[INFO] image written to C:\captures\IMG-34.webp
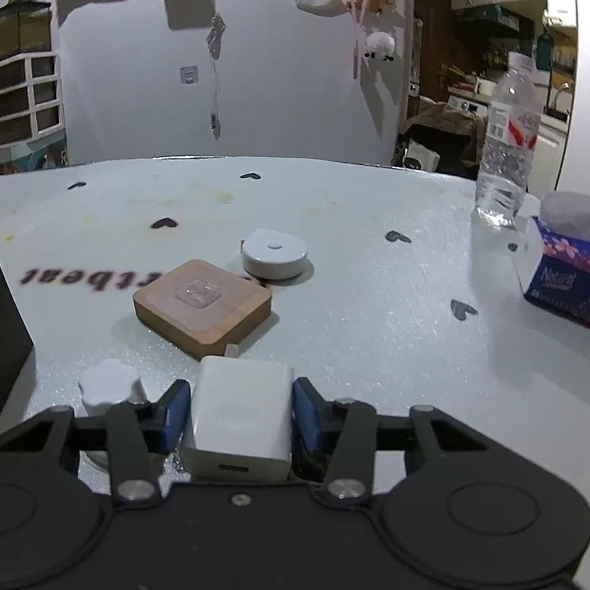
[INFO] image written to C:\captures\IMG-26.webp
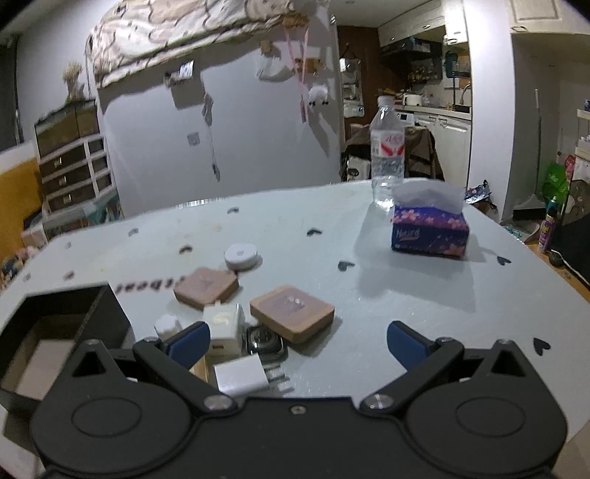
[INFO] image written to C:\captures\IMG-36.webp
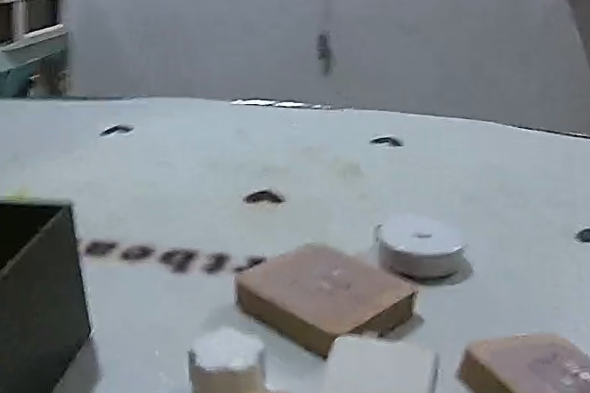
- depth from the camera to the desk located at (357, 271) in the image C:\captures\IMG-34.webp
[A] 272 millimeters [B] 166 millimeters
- A
